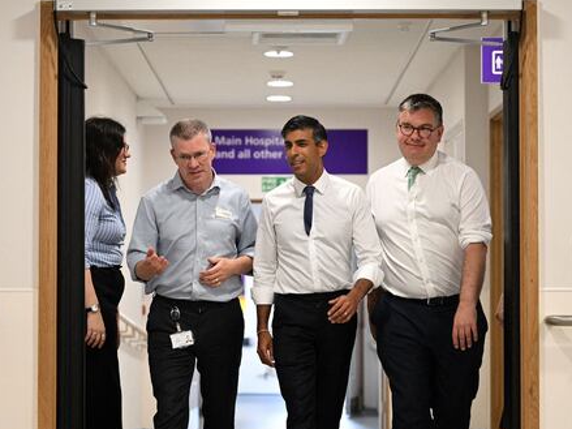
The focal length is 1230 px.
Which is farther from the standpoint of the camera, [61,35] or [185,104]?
[185,104]

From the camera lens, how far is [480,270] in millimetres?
5123

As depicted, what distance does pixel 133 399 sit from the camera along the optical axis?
10780mm

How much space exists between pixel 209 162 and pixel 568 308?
166cm

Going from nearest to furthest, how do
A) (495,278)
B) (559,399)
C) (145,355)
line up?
1. (559,399)
2. (495,278)
3. (145,355)

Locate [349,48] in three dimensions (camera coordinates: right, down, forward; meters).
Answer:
(0.47, -1.23, 9.15)

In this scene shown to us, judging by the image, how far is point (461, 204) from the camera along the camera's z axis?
5254 mm

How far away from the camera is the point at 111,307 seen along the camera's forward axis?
557 centimetres

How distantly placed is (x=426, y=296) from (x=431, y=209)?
14.8 inches

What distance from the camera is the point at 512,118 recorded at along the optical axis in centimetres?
515

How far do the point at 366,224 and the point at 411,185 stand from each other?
10.8 inches

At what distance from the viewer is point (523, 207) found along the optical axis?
16.7 ft

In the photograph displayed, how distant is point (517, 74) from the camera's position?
5.14 meters

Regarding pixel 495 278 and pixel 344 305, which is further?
pixel 495 278

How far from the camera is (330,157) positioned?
1216cm

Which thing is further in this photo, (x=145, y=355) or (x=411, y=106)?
(x=145, y=355)

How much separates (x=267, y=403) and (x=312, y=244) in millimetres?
10047

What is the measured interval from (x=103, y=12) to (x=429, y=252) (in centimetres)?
170

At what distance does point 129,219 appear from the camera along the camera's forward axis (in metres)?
10.8

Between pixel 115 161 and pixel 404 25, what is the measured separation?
10.4 feet

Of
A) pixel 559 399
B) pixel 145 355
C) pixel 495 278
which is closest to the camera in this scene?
pixel 559 399

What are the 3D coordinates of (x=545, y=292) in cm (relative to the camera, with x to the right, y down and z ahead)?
(106, 32, 505)

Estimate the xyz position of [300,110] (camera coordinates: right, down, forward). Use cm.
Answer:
(14, -106, 1243)
